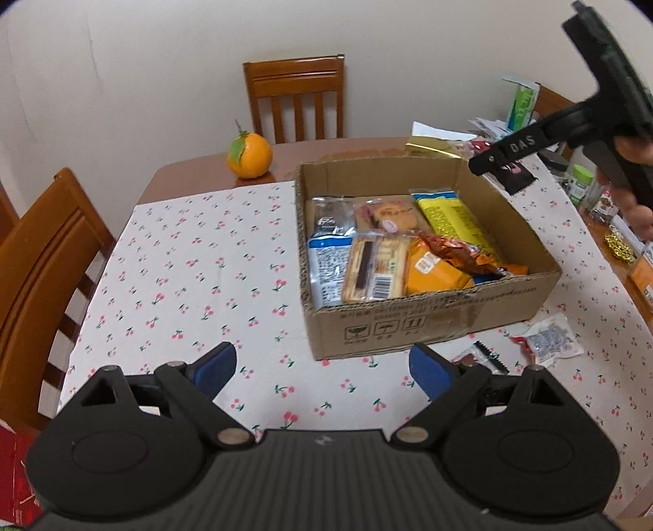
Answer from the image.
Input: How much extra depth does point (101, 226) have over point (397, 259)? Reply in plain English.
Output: Compared with point (397, 259), point (101, 226) is farther from the lens by 147 millimeters.
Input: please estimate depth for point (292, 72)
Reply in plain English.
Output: Judging by eye, point (292, 72) is 962 millimeters from the camera.
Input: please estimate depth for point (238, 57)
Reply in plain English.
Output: Seen from the camera, point (238, 57) lies at a depth of 928 millimeters.
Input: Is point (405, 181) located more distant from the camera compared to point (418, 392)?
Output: Yes
